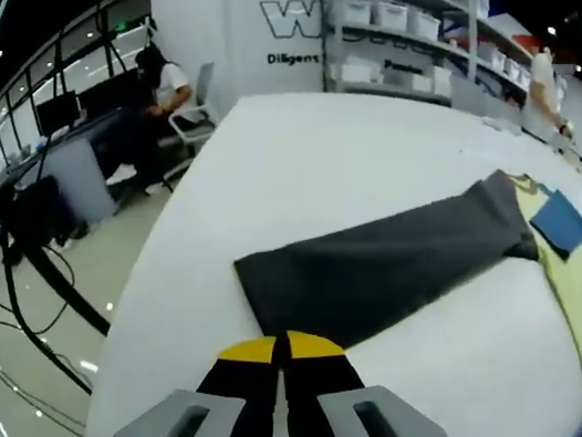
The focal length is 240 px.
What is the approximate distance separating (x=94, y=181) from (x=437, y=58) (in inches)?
146.63

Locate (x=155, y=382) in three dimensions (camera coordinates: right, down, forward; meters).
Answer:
(-0.079, 0.097, 0.097)

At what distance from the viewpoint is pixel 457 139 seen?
0.432 meters

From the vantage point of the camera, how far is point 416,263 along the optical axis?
0.158 meters

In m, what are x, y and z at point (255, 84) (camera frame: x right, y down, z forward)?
(-0.353, -1.393, 2.141)

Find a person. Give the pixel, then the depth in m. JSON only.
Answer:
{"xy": [165, 80], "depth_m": 1.325}

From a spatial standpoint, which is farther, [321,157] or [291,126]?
[291,126]

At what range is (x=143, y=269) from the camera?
0.168m

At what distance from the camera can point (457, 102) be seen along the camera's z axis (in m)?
1.441

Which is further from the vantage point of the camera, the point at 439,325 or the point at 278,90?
the point at 278,90

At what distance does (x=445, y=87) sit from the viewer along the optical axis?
1.712 m

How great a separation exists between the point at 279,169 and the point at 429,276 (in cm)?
21.3

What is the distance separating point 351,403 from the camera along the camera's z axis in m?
0.048

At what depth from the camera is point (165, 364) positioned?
0.108 m

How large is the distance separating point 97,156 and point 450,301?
1873mm

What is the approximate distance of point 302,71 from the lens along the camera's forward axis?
2114 mm

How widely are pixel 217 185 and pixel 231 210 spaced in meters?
0.061

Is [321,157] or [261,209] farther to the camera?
[321,157]
